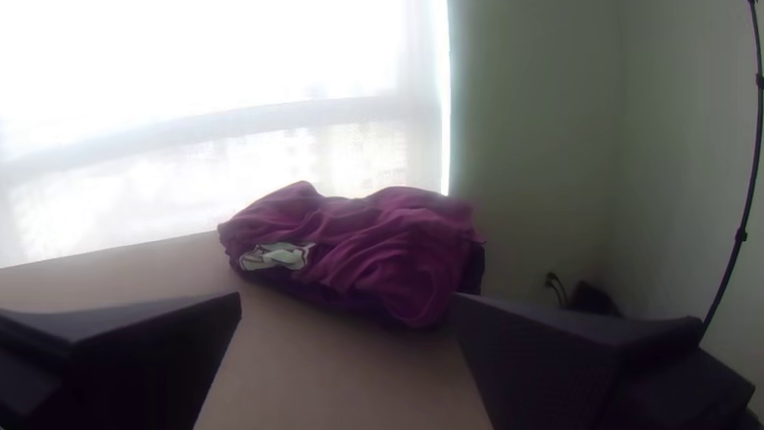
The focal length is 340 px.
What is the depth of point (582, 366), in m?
0.046
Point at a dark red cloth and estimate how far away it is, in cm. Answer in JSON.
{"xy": [397, 242], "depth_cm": 26.5}
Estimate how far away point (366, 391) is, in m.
0.228
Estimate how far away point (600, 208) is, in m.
1.114
